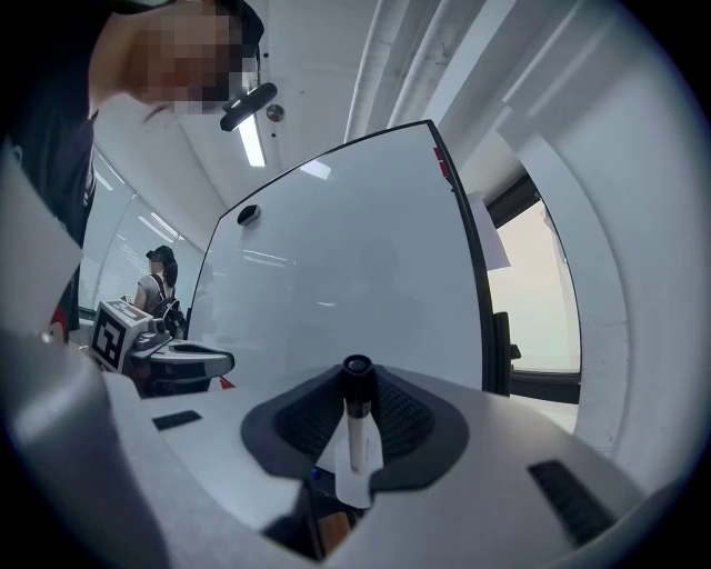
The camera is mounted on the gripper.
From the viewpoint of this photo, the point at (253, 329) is 400 millimetres away.
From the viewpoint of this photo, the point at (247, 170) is 2116 millimetres away.
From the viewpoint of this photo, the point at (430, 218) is 291 millimetres away.
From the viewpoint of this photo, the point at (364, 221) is 349 millimetres away.
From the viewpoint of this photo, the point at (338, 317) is 309 millimetres away.
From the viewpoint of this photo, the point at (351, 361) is 102 millimetres away.
